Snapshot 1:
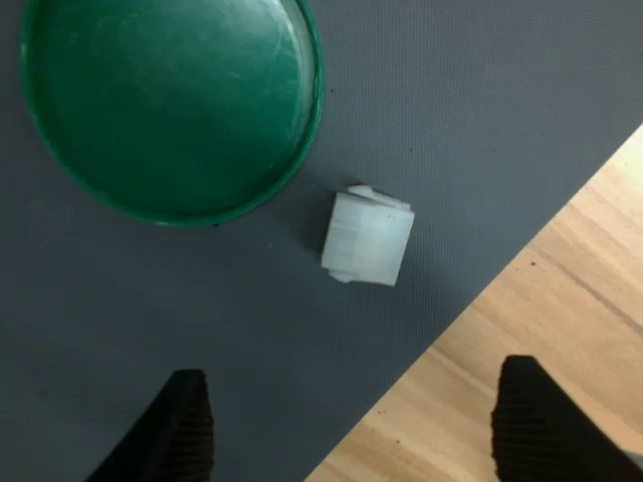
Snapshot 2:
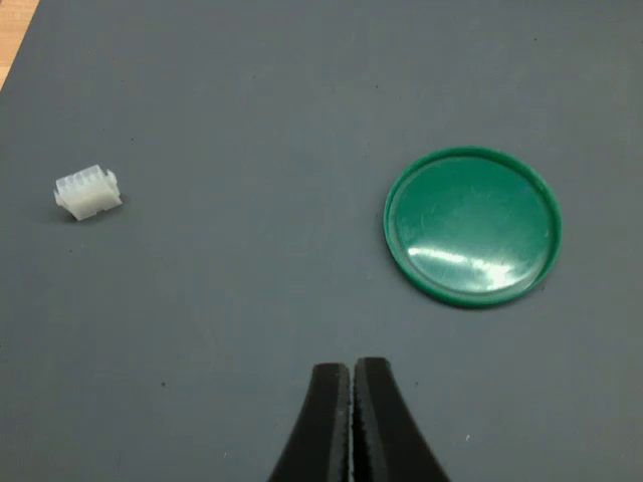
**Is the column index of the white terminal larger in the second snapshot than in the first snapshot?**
no

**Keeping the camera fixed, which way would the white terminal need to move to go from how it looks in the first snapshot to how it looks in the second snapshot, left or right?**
left

